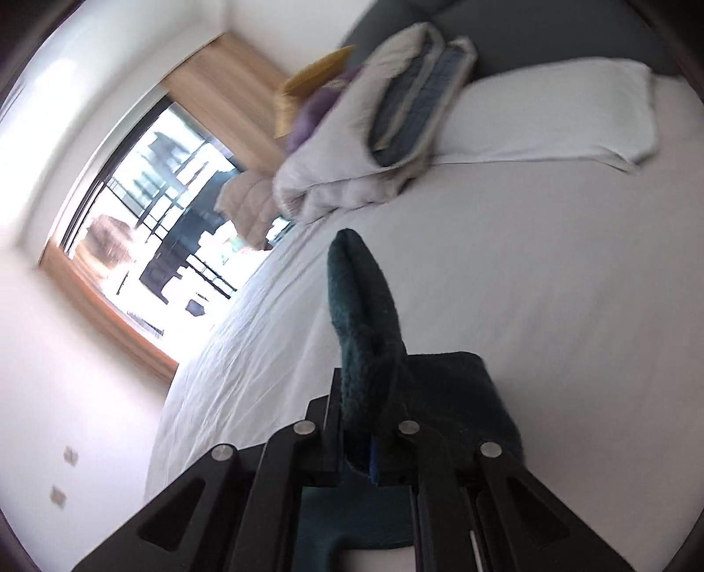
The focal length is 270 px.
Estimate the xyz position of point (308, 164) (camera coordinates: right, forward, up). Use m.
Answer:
(-0.157, 0.866, 0.504)

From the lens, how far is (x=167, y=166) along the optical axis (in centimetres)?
225.1

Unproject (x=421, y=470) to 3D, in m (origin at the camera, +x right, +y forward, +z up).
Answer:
(0.017, 0.057, -0.040)

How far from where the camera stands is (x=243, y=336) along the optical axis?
0.831 metres

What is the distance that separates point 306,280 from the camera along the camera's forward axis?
0.726 metres

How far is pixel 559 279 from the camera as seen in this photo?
8.67 inches

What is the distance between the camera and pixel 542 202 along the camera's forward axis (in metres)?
0.297

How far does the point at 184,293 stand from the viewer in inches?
138.38

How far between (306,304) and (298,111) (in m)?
0.892

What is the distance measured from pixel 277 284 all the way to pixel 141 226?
311.1cm

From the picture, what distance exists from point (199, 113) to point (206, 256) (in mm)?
1489

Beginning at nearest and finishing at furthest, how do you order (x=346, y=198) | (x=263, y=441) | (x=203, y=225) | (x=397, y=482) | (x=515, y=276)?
(x=397, y=482)
(x=515, y=276)
(x=263, y=441)
(x=346, y=198)
(x=203, y=225)

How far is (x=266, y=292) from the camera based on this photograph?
3.201ft

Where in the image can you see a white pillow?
(550, 115)

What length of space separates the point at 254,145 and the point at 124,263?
2175 millimetres

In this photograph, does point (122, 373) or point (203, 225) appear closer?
point (122, 373)

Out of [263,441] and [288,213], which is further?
[288,213]

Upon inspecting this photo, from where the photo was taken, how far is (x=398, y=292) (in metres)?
0.407
